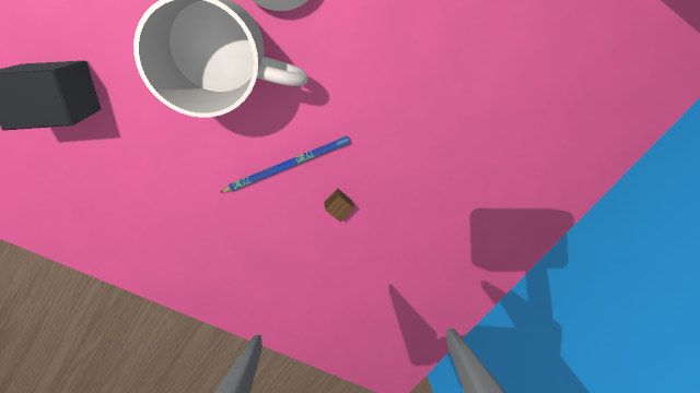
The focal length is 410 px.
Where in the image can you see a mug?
[205,56]

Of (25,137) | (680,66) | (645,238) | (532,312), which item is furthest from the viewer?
(532,312)

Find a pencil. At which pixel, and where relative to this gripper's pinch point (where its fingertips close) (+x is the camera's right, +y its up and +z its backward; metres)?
(288,164), offset (-0.060, 0.086, -0.223)

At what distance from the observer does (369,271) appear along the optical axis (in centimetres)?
45.8

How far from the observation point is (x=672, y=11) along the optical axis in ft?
1.248

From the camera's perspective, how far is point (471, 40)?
0.366 meters

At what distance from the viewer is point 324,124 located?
38.0cm

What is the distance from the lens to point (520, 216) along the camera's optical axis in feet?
1.493

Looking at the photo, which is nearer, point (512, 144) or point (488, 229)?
point (512, 144)

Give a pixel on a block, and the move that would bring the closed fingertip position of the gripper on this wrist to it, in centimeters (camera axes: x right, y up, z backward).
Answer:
(46, 95), offset (-21.5, 12.7, -12.8)

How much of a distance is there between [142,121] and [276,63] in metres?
0.131

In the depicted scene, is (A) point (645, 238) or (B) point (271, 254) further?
(A) point (645, 238)

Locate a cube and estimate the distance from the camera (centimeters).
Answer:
(339, 205), 39.5 centimeters

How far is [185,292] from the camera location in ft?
1.430

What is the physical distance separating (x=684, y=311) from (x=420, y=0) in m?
0.415

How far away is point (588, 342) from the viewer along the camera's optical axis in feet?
1.613

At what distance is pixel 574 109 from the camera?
40.9cm

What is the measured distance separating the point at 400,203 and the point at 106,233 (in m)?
0.291

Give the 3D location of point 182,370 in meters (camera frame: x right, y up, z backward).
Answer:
(-0.628, -0.652, -1.529)

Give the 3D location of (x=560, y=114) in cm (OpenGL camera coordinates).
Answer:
(21.1, 8.3, -40.9)

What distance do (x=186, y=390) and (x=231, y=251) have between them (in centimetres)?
143.4
